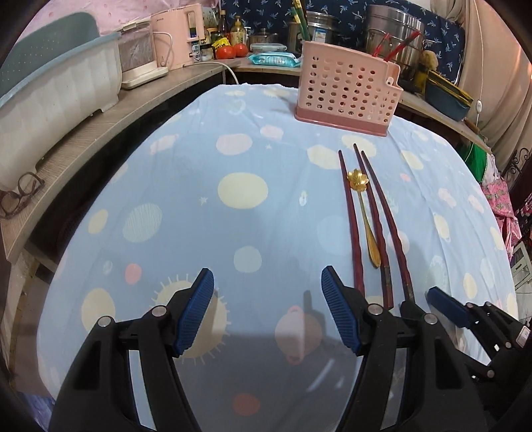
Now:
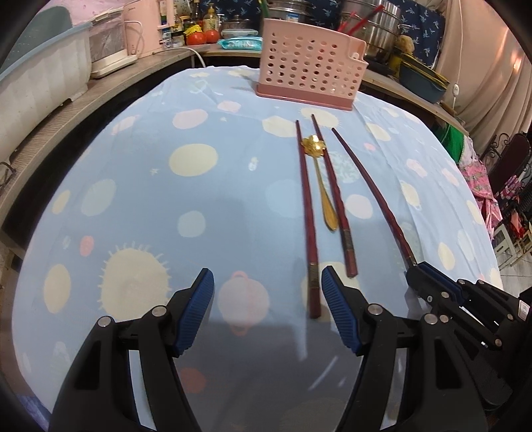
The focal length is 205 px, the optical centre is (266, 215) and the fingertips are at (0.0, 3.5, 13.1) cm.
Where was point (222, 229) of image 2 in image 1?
[277, 266]
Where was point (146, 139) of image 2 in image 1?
[190, 163]
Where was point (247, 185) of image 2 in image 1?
[299, 221]
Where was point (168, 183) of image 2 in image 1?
[218, 215]
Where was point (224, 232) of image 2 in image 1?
[280, 268]
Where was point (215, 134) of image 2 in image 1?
[261, 163]
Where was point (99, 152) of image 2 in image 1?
[139, 172]
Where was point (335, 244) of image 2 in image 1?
[377, 280]
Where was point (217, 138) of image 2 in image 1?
[263, 167]
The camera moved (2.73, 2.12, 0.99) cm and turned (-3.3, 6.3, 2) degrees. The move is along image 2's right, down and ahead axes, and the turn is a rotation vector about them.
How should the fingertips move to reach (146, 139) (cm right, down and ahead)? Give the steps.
In image 1: (190, 163)
Lens distortion: too large to triangulate
Depth: about 21.3 cm
Right of the camera: about -15.1 cm
Down from the camera: about -9.6 cm
Offset = (right, down, depth) - fingertips = (-15.1, -9.6, 21.3) - (0.0, 3.5, 13.1) = (-15.1, -13.1, 8.2) cm
If I closed now, would that point be between the fingertips? no
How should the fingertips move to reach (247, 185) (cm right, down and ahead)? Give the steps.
In image 1: (299, 221)
Lens distortion: small
With the camera's turn undone = (299, 221) rotated by (3.3, -6.3, -2) degrees = (276, 208)
Disparity in x = 276 - 247 = 29 px
Pixels from centre = 276 - 266 = 10 px
Depth = (focal length * move right - pixels from centre * move ahead) / disparity = (205 * 2.73 - 10 * 0.99) / 29 = (559.65 - 9.9) / 29 = 549.75 / 29 = 19.0 cm
Right of the camera = (x - centre x) * depth / focal length = (247 - 266) * 19.0 / 205 = -1.8 cm
Down from the camera = (y - centre y) * depth / focal length = (185 - 215) * 19.0 / 205 = -2.8 cm
Offset = (right, down, depth) - fingertips = (-1.8, -2.8, 19.0) - (0.0, 3.5, 13.1) = (-1.8, -6.3, 5.9) cm
If I closed now, would that point be between the fingertips? no
